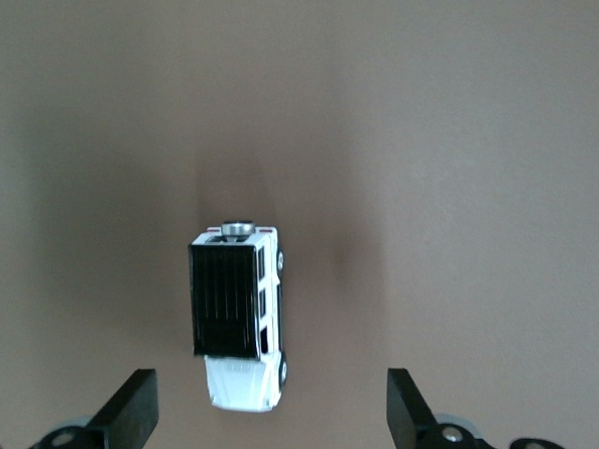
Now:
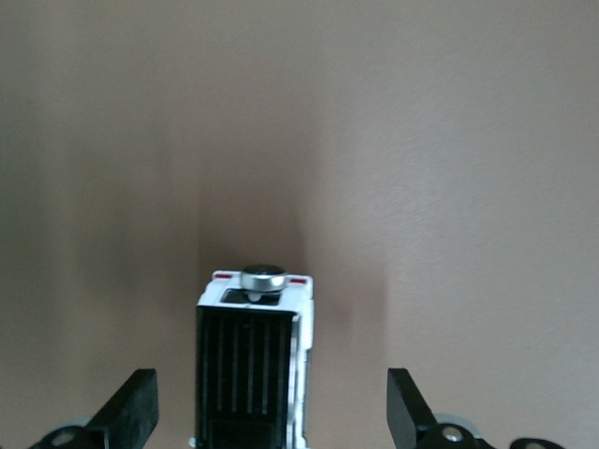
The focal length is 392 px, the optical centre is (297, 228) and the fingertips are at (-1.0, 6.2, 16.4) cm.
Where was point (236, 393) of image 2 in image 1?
[217, 305]
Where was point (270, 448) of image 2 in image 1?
[244, 345]
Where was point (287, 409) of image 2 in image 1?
[254, 317]
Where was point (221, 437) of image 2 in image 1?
[209, 337]
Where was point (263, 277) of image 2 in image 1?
[237, 226]
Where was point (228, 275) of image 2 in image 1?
[218, 230]
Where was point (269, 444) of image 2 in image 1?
[243, 342]
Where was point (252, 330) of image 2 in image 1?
[225, 259]
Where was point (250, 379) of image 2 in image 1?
[226, 294]
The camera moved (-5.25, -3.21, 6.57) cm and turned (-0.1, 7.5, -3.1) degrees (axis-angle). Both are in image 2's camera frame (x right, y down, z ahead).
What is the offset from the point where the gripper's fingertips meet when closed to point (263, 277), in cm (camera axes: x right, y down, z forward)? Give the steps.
In image 1: (237, 226)
Lens distortion: small
With the camera's turn undone = (237, 226) rotated by (0.1, -7.5, 3.1) degrees = (183, 220)
Disparity in x = 183 - 263 = -80 px
Pixels from centre = 183 - 297 = -114 px
Depth = (focal length * move right - pixels from centre * move ahead) / disparity = (392 * (-5.25) - (-114) * 6.57) / (-80) = (-2058 - (-748.98)) / (-80) = -1309.02 / (-80) = 16.4 cm
Right of the camera = (x - centre x) * depth / focal length = (263 - 297) * 16.4 / 392 = -1.4 cm
Down from the camera = (y - centre y) * depth / focal length = (277 - 228) * 16.4 / 392 = 2.0 cm
Offset = (right, down, depth) - fingertips = (-1.4, 2.0, 16.4) - (-1.0, 6.2, 16.4) = (-0.4, -4.2, 0.0) cm
Between the fingers? no
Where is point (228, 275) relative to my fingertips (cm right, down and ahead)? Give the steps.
In image 1: (218, 230)
Lens distortion: small
With the camera's turn undone = (218, 230) rotated by (0.1, -7.5, 3.1) degrees = (163, 224)
Disparity in x = 163 - 228 = -65 px
Pixels from centre = 163 - 297 = -134 px
Depth = (focal length * move right - pixels from centre * move ahead) / disparity = (392 * (-5.25) - (-134) * 6.57) / (-65) = (-2058 - (-880.38)) / (-65) = -1177.62 / (-65) = 18.1 cm
Right of the camera = (x - centre x) * depth / focal length = (228 - 297) * 18.1 / 392 = -3.2 cm
Down from the camera = (y - centre y) * depth / focal length = (275 - 228) * 18.1 / 392 = 2.2 cm
Offset = (right, down, depth) - fingertips = (-3.2, 2.2, 18.1) - (-1.0, 6.2, 16.4) = (-2.2, -4.0, 1.7) cm
Between the fingers? no
